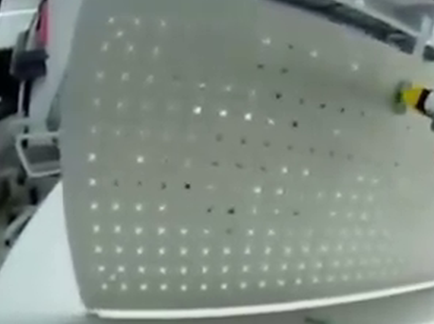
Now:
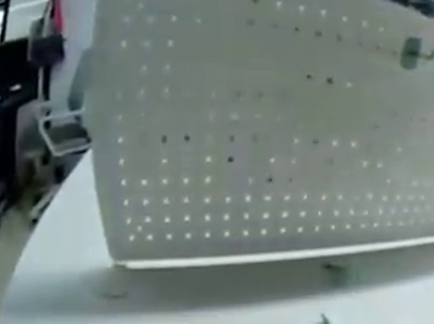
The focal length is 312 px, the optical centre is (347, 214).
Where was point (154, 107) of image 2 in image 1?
[128, 148]
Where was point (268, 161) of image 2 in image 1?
[247, 210]
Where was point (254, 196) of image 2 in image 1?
[233, 247]
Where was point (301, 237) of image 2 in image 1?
[282, 289]
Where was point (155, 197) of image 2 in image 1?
[129, 246]
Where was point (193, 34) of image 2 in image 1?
[173, 69]
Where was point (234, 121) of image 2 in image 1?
[214, 168]
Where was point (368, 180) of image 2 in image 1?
[352, 230]
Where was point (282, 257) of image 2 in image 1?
[262, 309]
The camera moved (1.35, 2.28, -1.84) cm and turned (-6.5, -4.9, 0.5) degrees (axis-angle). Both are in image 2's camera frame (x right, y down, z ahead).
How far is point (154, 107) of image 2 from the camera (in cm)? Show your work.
Same point in image 1: (128, 148)
Lens distortion: too large to triangulate
Estimated depth ≈ 26.3 cm
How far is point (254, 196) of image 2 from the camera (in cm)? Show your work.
Same point in image 1: (233, 247)
Lens distortion: too large to triangulate
Estimated depth ≈ 37.5 cm
